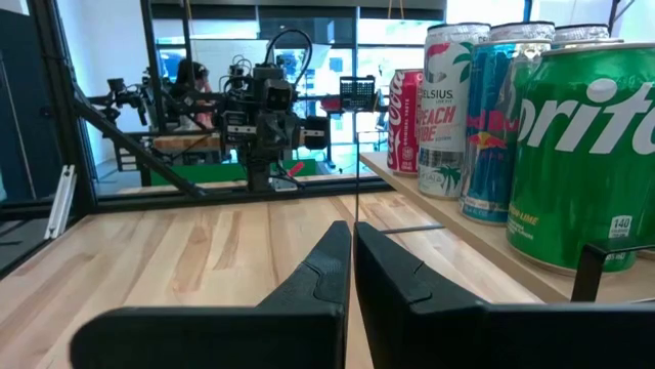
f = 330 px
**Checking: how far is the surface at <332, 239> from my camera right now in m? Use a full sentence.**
From where the picture was taken, the surface at <332, 239> is about 0.09 metres away.

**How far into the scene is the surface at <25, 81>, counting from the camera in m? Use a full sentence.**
In this image, the depth of the surface at <25, 81> is roughly 2.73 metres.

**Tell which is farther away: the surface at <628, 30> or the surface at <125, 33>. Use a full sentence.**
Of the surface at <628, 30> and the surface at <125, 33>, the camera is farther from the surface at <125, 33>.

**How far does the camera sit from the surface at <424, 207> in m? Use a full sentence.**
In camera coordinates, the surface at <424, 207> has a depth of 0.32 metres.

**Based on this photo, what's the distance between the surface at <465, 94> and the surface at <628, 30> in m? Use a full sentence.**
Measured point to point, the surface at <465, 94> and the surface at <628, 30> are 3.27 metres apart.

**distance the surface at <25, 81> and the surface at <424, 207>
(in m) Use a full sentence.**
The surface at <424, 207> lies at a distance from the surface at <25, 81> of about 3.64 metres.

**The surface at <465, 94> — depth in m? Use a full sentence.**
Along the camera's viewing axis, the surface at <465, 94> is 0.28 metres out.

